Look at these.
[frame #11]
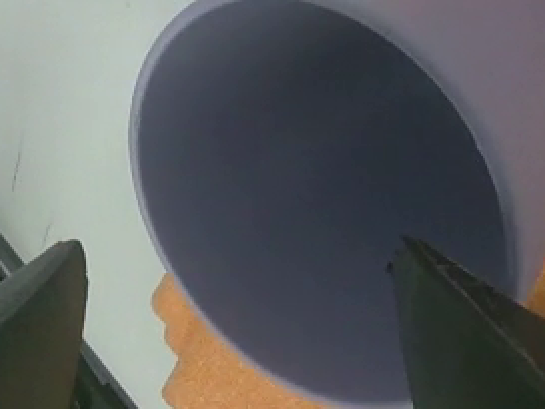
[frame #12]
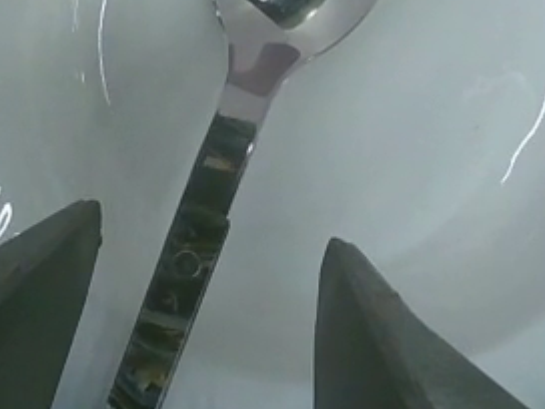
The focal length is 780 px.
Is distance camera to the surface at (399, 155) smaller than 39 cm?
Yep.

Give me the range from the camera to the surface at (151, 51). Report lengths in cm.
19 cm.

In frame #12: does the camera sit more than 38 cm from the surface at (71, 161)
Nope.

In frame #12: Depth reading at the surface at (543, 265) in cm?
18 cm.

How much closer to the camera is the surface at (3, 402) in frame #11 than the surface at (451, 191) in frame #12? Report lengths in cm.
9 cm.

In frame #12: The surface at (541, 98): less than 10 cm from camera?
Nope.

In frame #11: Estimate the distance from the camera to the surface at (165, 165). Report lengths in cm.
18 cm.

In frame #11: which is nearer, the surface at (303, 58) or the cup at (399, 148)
The surface at (303, 58).

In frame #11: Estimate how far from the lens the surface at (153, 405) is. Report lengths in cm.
47 cm.

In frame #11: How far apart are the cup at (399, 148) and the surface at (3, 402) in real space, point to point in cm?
15 cm.

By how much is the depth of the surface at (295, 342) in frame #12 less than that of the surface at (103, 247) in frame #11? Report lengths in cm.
26 cm.

